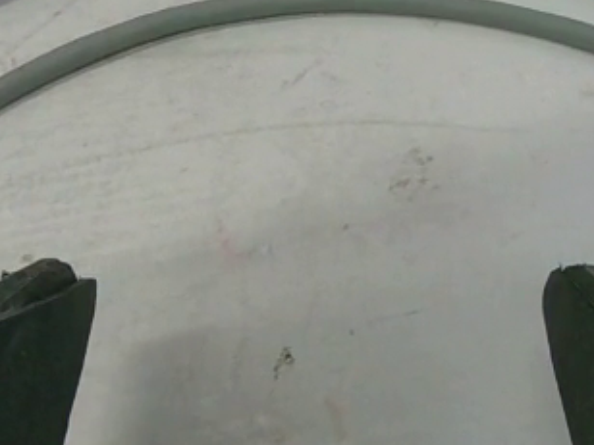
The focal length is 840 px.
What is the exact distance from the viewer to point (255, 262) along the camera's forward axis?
194 millimetres

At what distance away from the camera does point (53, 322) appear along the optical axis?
133mm

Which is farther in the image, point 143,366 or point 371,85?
point 371,85

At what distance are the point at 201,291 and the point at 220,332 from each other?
10mm

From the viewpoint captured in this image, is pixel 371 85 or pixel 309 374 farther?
pixel 371 85

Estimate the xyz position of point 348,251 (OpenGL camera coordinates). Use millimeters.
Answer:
(12, -7, -195)

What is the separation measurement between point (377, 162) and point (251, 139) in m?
0.03

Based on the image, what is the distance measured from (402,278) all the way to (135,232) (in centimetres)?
6.3

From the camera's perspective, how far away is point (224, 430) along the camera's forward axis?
17.9 centimetres

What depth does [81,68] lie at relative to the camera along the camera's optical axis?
216 mm

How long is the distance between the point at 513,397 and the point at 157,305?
0.08 m

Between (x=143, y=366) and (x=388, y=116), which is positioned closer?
(x=143, y=366)

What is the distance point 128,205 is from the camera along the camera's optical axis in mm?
200

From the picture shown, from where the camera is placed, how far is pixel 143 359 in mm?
186

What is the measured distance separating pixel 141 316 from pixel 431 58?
0.10m

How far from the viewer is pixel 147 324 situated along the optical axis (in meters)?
0.19

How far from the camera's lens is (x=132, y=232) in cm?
19.8

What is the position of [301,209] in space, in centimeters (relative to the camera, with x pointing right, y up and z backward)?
(0.1, 0.3, -20.0)

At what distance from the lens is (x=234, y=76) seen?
0.21 meters

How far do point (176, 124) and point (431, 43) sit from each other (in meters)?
0.07

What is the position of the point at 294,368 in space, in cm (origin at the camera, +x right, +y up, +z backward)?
(0.0, -3.2, -18.4)
